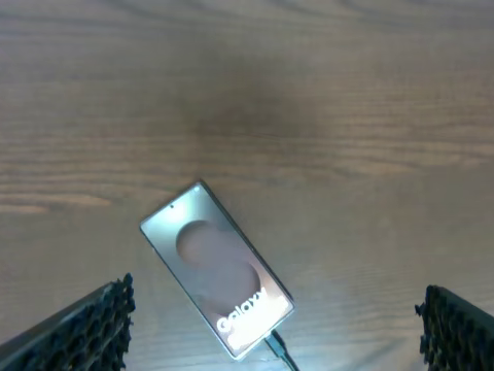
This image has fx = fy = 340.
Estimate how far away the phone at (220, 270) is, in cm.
34.0
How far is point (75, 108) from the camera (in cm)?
35.8
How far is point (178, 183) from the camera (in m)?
0.356
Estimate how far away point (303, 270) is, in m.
0.355
